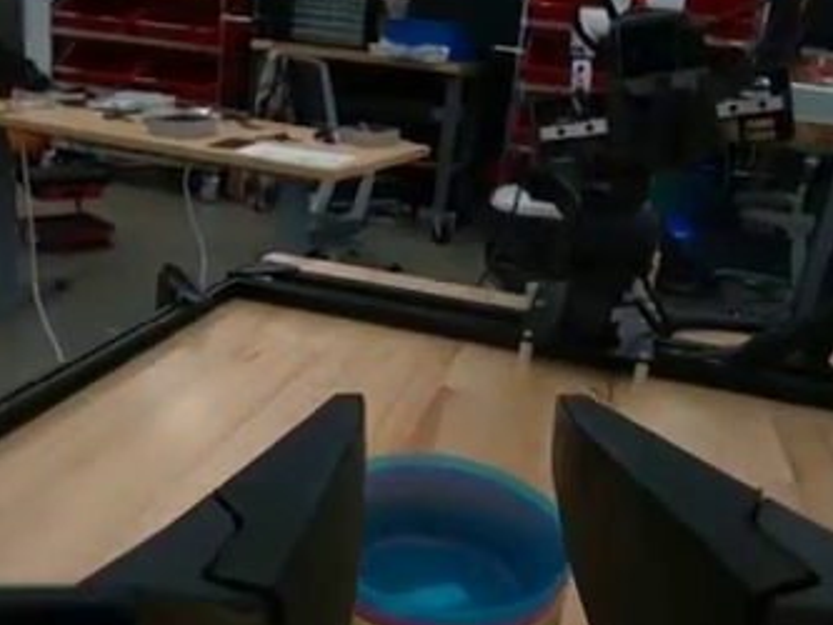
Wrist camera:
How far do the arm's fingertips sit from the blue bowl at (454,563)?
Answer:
304 mm
